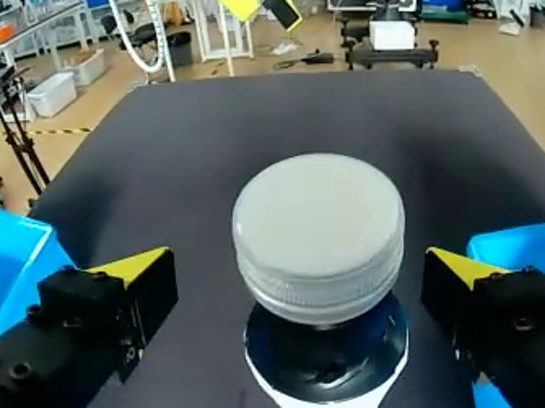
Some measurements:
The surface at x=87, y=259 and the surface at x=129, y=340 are 29.9 cm apart.
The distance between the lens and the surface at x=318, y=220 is 7.5 cm.
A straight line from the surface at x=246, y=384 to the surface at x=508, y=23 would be 417.4 cm long.
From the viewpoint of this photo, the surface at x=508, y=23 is 275.3 cm away.
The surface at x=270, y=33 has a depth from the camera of 311.8 cm.
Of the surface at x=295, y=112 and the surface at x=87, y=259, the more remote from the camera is the surface at x=295, y=112.
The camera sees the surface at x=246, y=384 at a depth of 23.0 cm.
